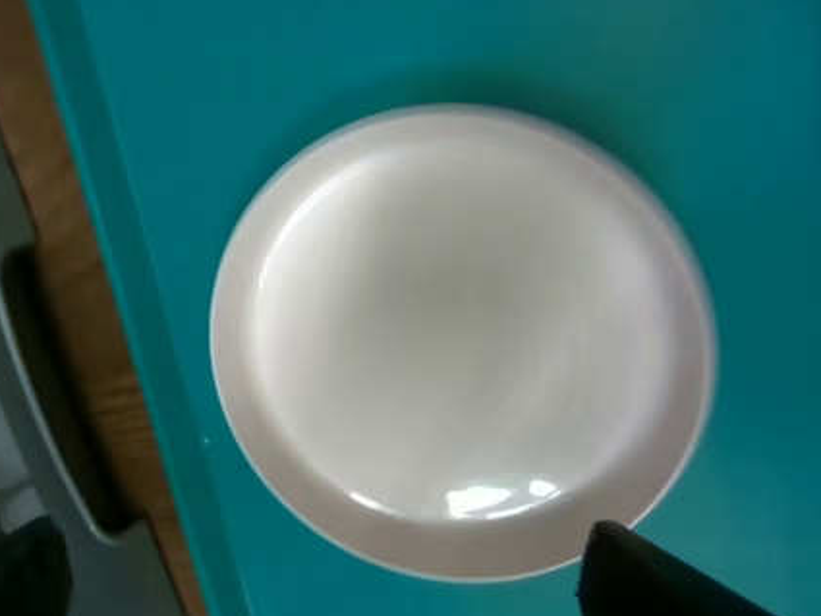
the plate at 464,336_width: 19.7 cm.
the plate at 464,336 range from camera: 24.9 cm.
